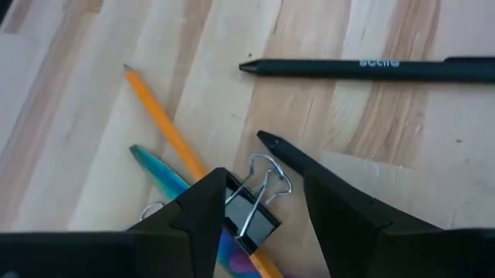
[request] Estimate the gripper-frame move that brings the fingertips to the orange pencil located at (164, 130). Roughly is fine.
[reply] 2 inches to the left, 0 inches up and 2 inches forward in the gripper frame.
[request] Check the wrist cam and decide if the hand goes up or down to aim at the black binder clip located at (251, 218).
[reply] Down from the camera's view.
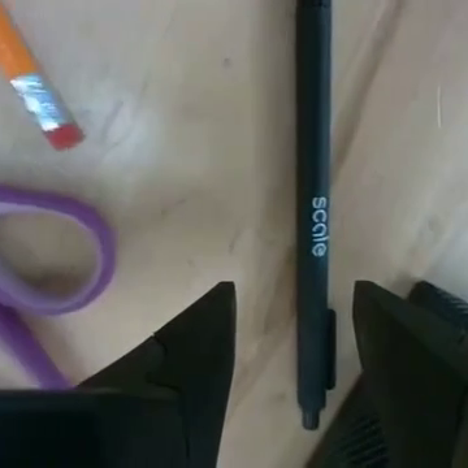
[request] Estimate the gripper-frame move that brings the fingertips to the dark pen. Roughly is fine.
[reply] 0 inches to the right, 1 inch up and 1 inch forward in the gripper frame.
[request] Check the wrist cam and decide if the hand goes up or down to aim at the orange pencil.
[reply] Up from the camera's view.
